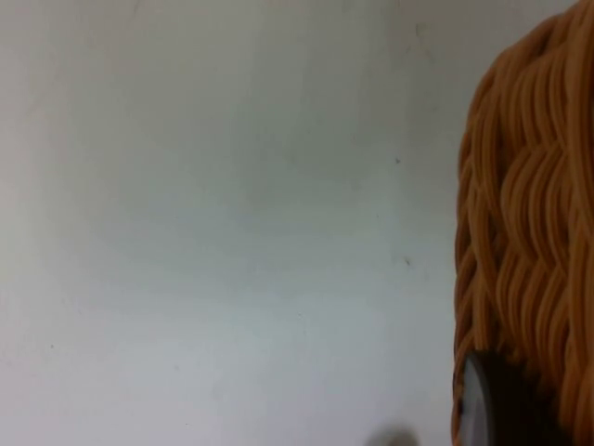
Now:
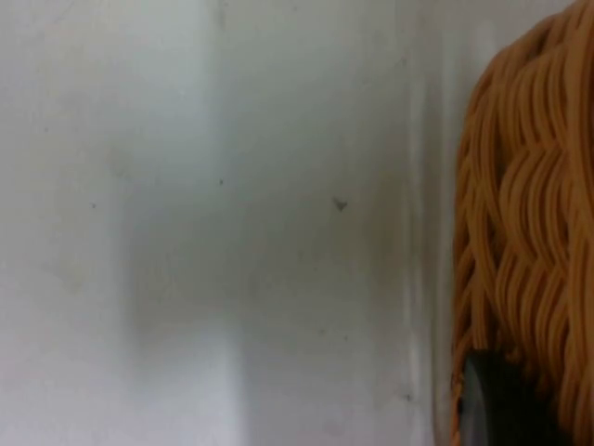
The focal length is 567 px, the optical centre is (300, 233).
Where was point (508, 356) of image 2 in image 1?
on the gripper
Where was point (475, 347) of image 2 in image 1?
on the gripper
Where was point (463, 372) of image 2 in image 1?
on the gripper
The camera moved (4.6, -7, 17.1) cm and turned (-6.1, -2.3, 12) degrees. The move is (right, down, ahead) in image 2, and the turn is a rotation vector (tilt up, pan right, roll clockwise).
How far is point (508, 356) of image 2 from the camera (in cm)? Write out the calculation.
Same point in image 1: it moves with the camera, so can't triangulate
Depth by eye ≈ 11.5 cm
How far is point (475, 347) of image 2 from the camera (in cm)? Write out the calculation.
Same point in image 1: it moves with the camera, so can't triangulate
Depth by eye ≈ 12.6 cm
